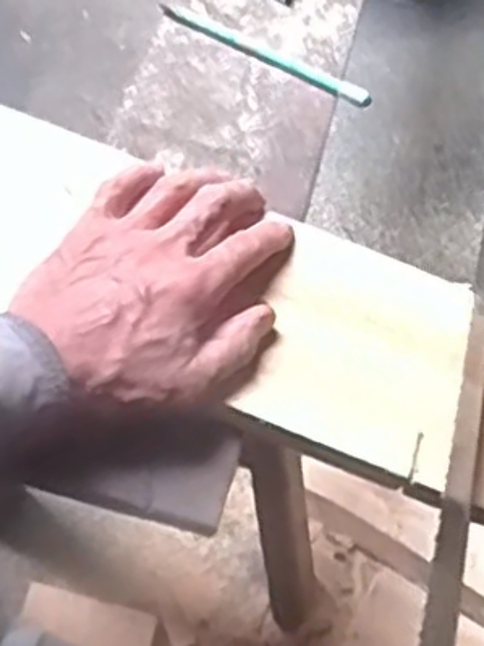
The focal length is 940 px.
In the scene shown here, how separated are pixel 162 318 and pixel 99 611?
51.8cm

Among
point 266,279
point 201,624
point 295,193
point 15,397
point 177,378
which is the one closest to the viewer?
point 15,397

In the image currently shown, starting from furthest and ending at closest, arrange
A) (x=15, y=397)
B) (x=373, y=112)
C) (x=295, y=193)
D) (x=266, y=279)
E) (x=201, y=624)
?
(x=373, y=112), (x=201, y=624), (x=295, y=193), (x=266, y=279), (x=15, y=397)

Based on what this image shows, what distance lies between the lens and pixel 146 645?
2.860ft

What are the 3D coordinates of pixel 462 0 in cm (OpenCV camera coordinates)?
(33.0, -48.2, 138.7)

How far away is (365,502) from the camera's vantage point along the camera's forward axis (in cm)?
95.2

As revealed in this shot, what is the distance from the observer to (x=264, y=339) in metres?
0.491

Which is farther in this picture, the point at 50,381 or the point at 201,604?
the point at 201,604

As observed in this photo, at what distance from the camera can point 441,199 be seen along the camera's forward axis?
47.99 inches

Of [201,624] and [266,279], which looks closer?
[266,279]

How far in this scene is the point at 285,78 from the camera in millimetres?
622

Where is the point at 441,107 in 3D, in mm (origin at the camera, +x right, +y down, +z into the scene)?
(275, -297, 1288)

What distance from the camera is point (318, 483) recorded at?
0.957 metres

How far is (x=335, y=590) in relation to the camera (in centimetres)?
94.9

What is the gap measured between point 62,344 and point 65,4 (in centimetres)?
104.6

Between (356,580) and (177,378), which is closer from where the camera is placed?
(177,378)

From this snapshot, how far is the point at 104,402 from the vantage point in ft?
1.465

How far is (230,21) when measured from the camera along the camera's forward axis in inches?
25.34

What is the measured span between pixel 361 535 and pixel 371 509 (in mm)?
27

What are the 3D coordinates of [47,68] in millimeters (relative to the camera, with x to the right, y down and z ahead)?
(-276, -362, 1317)

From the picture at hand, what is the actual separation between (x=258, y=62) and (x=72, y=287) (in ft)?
0.806

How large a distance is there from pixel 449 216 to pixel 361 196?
4.53 inches

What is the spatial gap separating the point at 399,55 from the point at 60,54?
484mm
